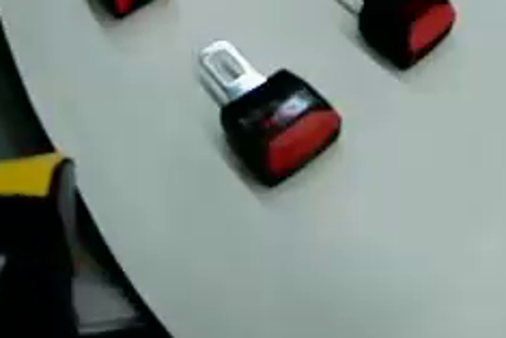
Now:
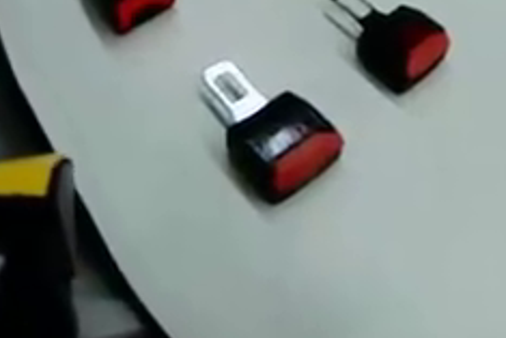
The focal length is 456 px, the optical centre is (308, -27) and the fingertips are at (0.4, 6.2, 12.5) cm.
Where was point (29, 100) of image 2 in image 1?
[27, 87]
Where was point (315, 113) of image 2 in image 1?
[311, 90]
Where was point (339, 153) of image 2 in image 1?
[337, 133]
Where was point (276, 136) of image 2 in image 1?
[271, 115]
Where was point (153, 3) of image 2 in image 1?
out of view
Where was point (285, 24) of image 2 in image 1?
[285, 2]
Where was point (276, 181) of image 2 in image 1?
[272, 163]
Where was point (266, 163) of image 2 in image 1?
[260, 144]
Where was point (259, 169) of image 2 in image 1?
[254, 150]
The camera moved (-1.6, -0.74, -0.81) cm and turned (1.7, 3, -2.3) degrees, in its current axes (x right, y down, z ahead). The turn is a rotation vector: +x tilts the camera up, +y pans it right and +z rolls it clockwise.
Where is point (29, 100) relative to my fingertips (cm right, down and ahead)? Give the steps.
Same point in image 1: (27, 87)
Lens distortion: significant, but it mostly cancels in the depth
Corrected for the turn = (27, 87) rotated by (-1.7, -3, 2.3) degrees = (-14, 93)
Parallax in x = -14 - 29 = -43 px
Pixels from centre = -14 - 308 = -322 px
Depth = (focal length × move right - pixels from centre × move ahead) / parallax = (456 × (-1.6) - (-322) × (-0.81)) / (-43) = (-729.6 - 260.82) / (-43) = -990.42 / (-43) = 23.0 cm
Right of the camera ≈ -16.9 cm
Down from the camera ≈ 7.6 cm
From the fingertips = (right, down, depth) - fingertips = (-16.9, 7.6, 23.0) - (0.4, 6.2, 12.5) = (-17.3, 1.4, 10.5) cm
If I closed now, would that point be between the fingertips? no
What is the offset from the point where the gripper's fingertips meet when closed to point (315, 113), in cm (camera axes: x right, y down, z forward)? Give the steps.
Same point in image 1: (311, 90)
Lens distortion: small
Corrected for the turn = (311, 90) rotated by (-1.7, -3, 2.3) degrees = (282, 104)
Parallax in x = 282 - 315 = -33 px
Pixels from centre = 282 - 308 = -26 px
Depth = (focal length × move right - pixels from centre × move ahead) / parallax = (456 × (-1.6) - (-26) × (-0.81)) / (-33) = (-729.6 - 21.06) / (-33) = -750.66 / (-33) = 22.7 cm
Right of the camera ≈ 0.3 cm
Down from the camera ≈ 7.2 cm
From the fingertips = (right, down, depth) - fingertips = (0.3, 7.2, 22.7) - (0.4, 6.2, 12.5) = (-0.1, 1.0, 10.2) cm
If I closed now, would that point be between the fingertips? no
